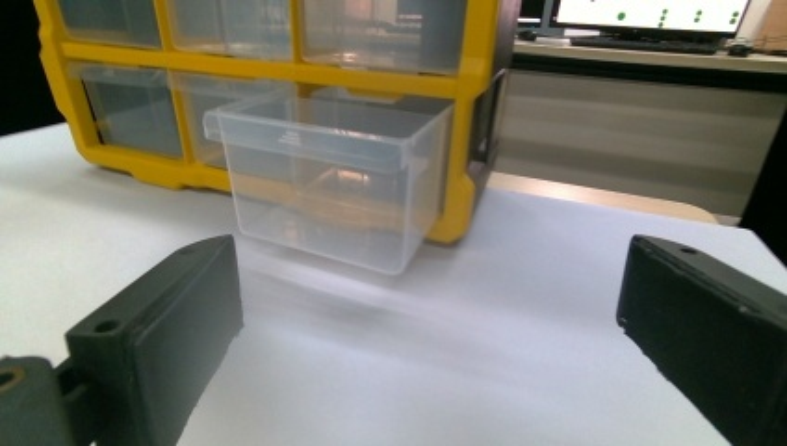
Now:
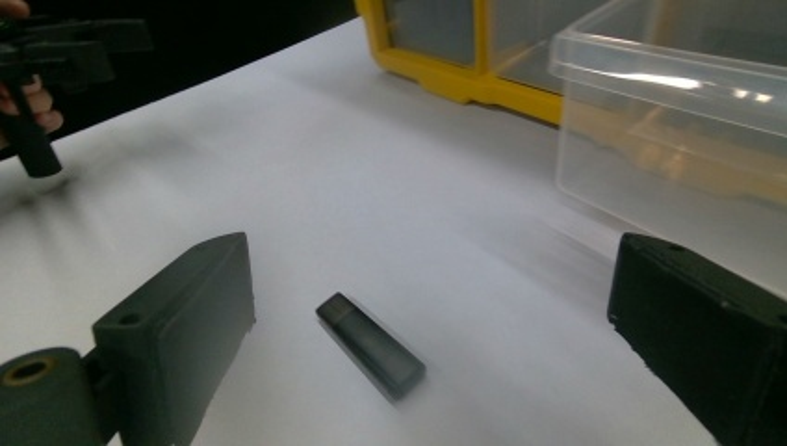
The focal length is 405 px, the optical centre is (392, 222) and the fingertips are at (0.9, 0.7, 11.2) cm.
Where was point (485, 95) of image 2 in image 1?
[194, 179]
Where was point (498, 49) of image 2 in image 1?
[203, 144]
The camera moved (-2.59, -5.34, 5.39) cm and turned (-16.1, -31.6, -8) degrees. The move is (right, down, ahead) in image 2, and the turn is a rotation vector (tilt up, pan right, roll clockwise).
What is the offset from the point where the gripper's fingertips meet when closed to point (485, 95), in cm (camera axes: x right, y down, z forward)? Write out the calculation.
Same point in image 1: (194, 179)
Lens distortion: small
Corrected for the turn = (194, 179) rotated by (16.1, 31.6, 8) degrees = (442, 53)
Disparity in x = 442 - 485 = -43 px
Pixels from centre = 442 - 392 = 50 px
Depth = (focal length * move right - pixels from centre * move ahead) / disparity = (405 * (-2.59) - 50 * 5.39) / (-43) = (-1048.95 - 269.5) / (-43) = -1318.45 / (-43) = 30.7 cm
Right of the camera = (x - centre x) * depth / focal length = (485 - 392) * 30.7 / 405 = 7.0 cm
Down from the camera = (y - centre y) * depth / focal length = (95 - 222) * 30.7 / 405 = -9.6 cm
Offset = (right, down, depth) - fingertips = (7.0, -9.6, 30.7) - (0.9, 0.7, 11.2) = (6.1, -10.3, 19.5) cm
Between the fingers? no
